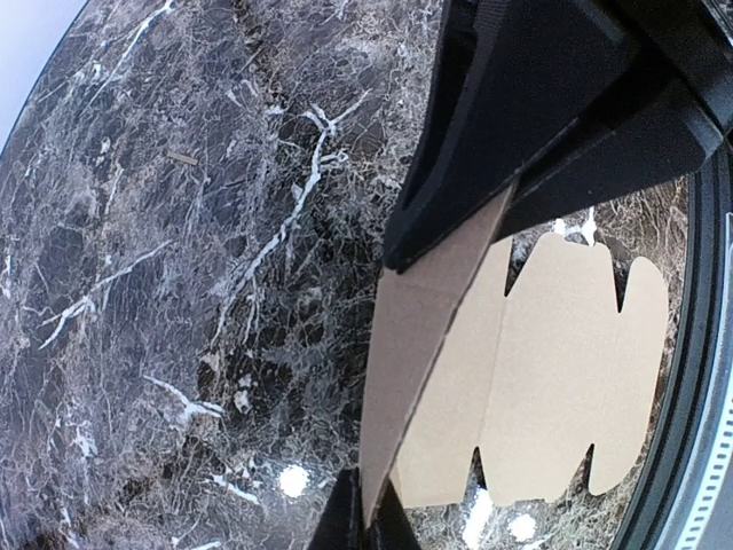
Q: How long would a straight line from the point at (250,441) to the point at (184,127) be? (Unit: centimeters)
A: Around 25.5 centimeters.
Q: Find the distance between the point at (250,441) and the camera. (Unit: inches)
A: Around 10.2 inches.
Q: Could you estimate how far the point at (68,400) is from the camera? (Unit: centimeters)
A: Around 26.5 centimeters.
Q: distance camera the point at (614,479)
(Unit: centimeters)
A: Around 24.3 centimeters.
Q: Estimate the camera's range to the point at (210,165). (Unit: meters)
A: Around 0.288 meters.
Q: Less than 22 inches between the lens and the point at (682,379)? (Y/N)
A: Y.
